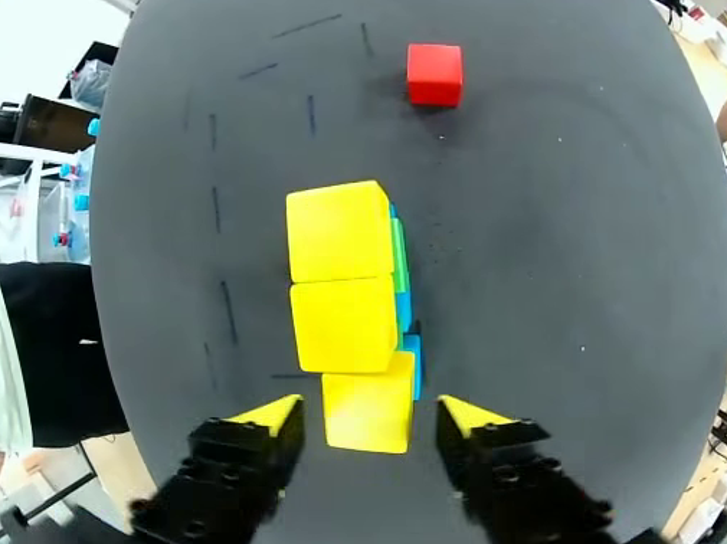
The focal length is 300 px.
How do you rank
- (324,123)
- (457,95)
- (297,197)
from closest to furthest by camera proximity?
(297,197) < (457,95) < (324,123)

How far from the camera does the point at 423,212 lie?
174mm

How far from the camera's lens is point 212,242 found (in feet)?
0.67

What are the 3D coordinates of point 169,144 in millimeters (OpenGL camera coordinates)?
(-174, 116, -213)

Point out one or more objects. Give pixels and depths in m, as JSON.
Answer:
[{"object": "end yellow cube", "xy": [369, 395], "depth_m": 0.095}]

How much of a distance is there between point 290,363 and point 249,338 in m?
0.04

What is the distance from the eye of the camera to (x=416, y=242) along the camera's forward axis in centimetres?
17.6

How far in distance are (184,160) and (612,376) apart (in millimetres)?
369

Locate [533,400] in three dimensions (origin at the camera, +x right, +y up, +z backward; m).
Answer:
(0.112, -0.084, -0.164)

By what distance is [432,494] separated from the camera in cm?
18.2

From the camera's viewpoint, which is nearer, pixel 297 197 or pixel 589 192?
pixel 297 197

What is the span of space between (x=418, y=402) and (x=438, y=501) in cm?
9.7

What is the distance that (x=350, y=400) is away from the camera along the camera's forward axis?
0.10 metres

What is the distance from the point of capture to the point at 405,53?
0.17 meters

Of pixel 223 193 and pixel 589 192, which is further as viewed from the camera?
pixel 223 193

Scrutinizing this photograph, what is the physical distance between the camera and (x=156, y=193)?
0.715 ft

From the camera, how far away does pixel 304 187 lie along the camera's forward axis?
7.41 inches

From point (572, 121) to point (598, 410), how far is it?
0.20m
